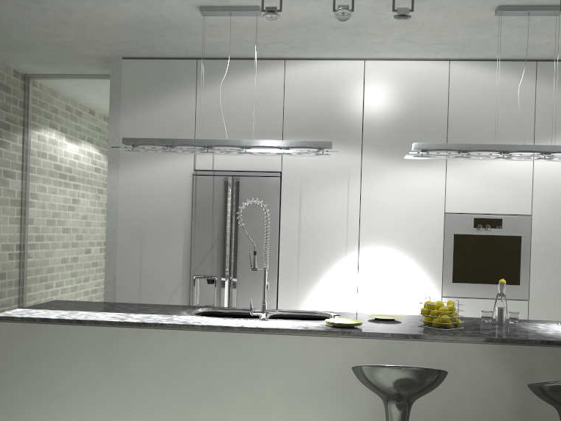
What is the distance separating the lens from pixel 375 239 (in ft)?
18.0

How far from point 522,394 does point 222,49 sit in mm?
3485

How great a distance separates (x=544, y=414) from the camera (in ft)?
11.4

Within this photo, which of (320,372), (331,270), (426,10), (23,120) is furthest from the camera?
(23,120)

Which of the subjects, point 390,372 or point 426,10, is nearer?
point 390,372

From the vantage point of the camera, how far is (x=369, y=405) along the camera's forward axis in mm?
3559

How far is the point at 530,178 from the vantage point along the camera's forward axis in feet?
17.7

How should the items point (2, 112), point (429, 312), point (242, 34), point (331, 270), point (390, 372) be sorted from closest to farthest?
point (390, 372), point (429, 312), point (242, 34), point (331, 270), point (2, 112)

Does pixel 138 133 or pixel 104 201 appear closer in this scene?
pixel 138 133

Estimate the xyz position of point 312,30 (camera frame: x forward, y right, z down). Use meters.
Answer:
(4.84, 0.23, -1.32)

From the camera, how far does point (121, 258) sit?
5.64 metres

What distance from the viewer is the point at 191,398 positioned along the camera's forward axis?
143 inches

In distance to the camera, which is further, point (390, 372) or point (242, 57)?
point (242, 57)

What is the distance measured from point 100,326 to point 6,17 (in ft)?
8.12

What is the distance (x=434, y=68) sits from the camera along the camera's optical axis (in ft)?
18.0

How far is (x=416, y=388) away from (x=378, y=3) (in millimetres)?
2491

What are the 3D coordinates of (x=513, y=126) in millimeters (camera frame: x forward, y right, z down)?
(5418, 1919, -692)

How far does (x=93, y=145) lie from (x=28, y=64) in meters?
0.93

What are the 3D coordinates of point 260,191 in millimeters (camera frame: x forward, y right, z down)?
(5526, -168, -160)

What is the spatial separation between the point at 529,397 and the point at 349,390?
968 mm

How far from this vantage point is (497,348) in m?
3.51

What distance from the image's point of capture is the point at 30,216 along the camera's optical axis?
6.40m

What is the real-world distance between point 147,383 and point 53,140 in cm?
354
